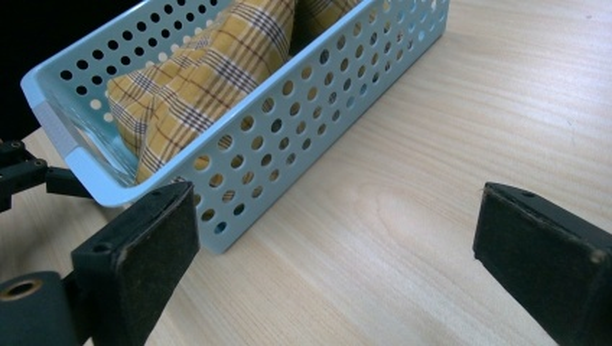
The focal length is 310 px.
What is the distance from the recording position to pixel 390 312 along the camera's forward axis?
156 millimetres

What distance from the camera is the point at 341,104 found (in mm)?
211

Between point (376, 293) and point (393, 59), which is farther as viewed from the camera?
point (393, 59)

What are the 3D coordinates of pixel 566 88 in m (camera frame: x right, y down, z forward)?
(0.177, -0.058, 0.210)

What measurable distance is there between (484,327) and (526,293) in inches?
3.32

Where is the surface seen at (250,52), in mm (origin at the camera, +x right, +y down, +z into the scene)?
(-28, -63, 162)

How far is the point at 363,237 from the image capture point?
0.183 meters

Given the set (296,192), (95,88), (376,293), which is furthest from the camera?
(95,88)

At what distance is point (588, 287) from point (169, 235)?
0.292 ft

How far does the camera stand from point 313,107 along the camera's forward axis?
192 mm

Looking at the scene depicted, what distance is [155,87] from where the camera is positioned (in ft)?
0.809

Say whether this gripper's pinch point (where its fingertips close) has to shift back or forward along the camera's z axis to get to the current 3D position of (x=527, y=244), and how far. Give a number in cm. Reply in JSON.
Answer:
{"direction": "back", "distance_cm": 3.9}

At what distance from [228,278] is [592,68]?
0.281m

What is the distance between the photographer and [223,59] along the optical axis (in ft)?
0.530

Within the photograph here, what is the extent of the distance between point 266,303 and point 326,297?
0.112ft

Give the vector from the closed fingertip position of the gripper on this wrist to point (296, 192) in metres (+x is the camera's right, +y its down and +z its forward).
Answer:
(-0.015, 0.004, 0.101)

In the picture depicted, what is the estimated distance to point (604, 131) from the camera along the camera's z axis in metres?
0.185

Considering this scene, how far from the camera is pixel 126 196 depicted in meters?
0.130

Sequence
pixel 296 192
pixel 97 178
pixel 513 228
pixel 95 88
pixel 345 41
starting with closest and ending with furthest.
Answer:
1. pixel 513 228
2. pixel 97 178
3. pixel 345 41
4. pixel 296 192
5. pixel 95 88

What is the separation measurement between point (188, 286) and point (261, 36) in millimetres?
152

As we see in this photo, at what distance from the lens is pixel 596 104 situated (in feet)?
0.647

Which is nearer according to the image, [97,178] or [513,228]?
[513,228]

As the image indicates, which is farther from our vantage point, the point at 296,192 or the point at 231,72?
the point at 296,192

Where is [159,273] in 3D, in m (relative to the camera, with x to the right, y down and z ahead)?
(-0.033, 0.023, 0.072)

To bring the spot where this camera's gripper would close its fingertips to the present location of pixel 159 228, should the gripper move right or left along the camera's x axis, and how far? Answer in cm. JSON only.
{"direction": "left", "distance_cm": 4.2}

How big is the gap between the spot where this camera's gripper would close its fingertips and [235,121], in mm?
67

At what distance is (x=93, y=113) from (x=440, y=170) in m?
0.293
